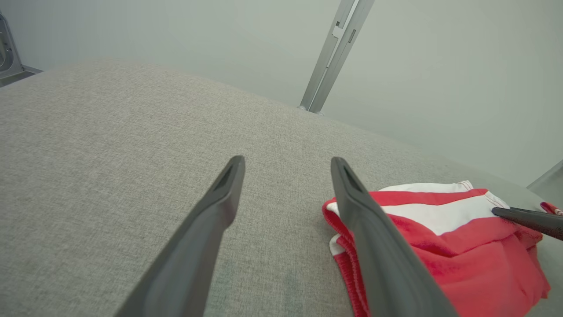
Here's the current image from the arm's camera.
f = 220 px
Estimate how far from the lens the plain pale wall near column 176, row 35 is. 618 millimetres
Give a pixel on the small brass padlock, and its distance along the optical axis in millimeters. I can't tell, because I don't see any small brass padlock.
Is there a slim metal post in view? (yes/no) yes
